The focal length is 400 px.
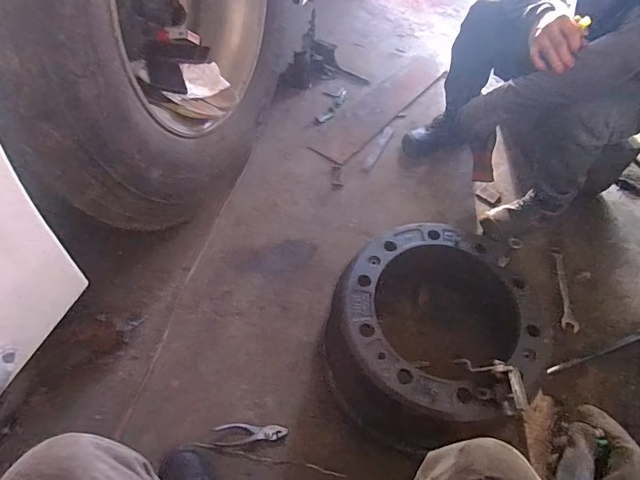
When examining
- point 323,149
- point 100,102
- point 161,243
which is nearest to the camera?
point 100,102

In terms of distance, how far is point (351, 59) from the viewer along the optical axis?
165.0cm

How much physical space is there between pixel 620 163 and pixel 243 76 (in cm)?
113.5

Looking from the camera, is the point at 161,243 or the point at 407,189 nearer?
the point at 161,243

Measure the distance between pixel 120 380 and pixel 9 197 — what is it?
508mm

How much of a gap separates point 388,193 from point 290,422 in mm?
721

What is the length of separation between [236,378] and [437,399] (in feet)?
1.579

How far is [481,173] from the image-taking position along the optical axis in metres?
1.020

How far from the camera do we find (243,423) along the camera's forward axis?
0.879m

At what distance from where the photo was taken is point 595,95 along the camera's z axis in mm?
861

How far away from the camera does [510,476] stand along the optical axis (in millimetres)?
400

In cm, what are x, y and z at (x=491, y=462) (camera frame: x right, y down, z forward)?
(18.6, 24.0, 41.7)

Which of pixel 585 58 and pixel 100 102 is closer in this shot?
pixel 100 102

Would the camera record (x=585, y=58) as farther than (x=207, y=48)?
No

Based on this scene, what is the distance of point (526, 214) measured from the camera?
1106mm

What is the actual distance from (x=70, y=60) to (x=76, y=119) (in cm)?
8.4

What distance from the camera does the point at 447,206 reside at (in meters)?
1.164

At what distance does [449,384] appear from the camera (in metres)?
0.665

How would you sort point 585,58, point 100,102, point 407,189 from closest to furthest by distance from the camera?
point 100,102 < point 585,58 < point 407,189

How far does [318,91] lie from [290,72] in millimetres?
124

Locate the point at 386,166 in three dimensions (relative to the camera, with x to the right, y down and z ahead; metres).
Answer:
(0.227, -0.247, 1.324)

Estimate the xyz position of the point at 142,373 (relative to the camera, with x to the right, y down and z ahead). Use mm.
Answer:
(-395, 299, 926)

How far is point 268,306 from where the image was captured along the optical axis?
41.13 inches
